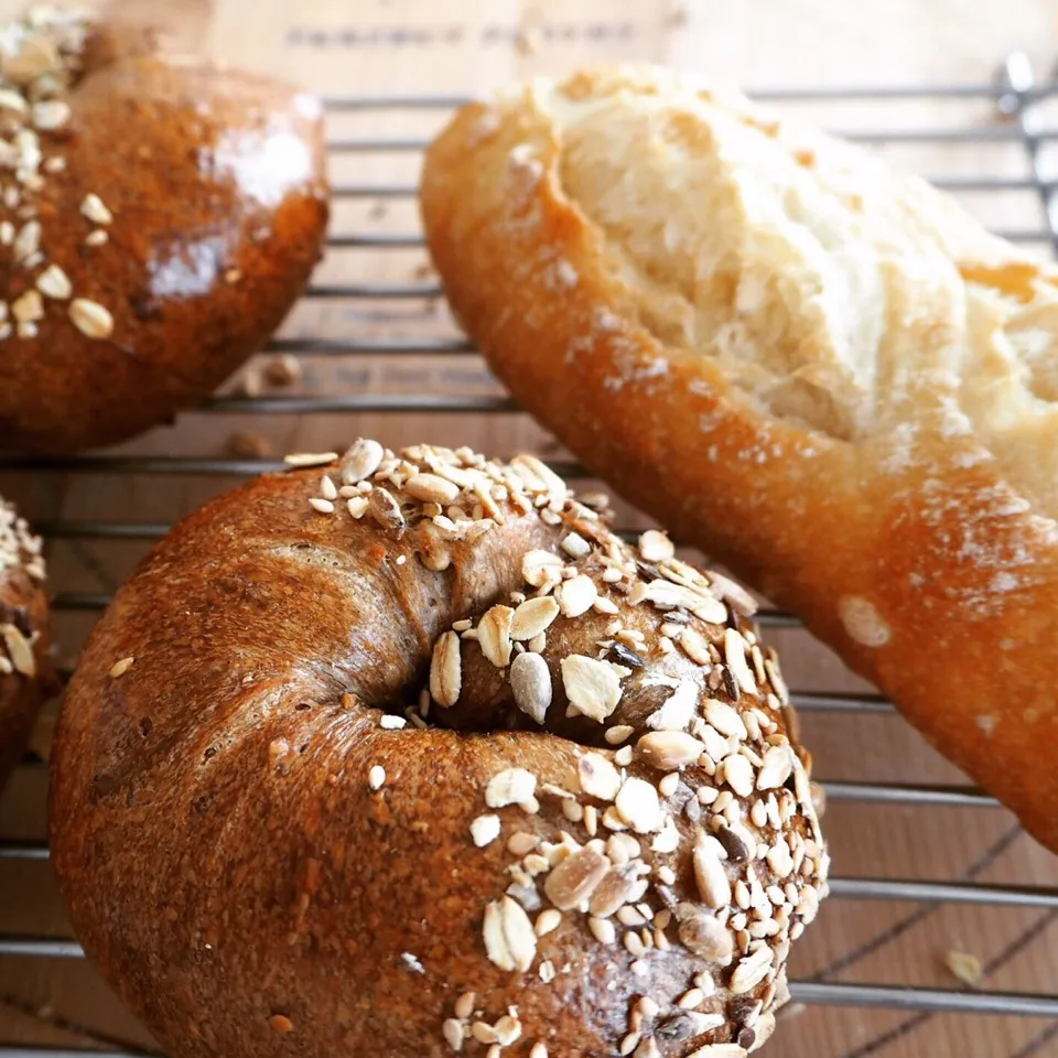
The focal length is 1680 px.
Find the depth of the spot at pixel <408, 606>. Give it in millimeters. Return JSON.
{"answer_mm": 201}
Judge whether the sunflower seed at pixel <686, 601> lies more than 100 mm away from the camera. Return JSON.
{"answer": true}
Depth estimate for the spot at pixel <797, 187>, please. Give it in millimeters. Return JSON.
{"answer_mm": 235}
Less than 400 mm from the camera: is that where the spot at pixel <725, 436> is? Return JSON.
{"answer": true}
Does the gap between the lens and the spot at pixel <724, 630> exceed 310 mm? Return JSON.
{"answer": false}
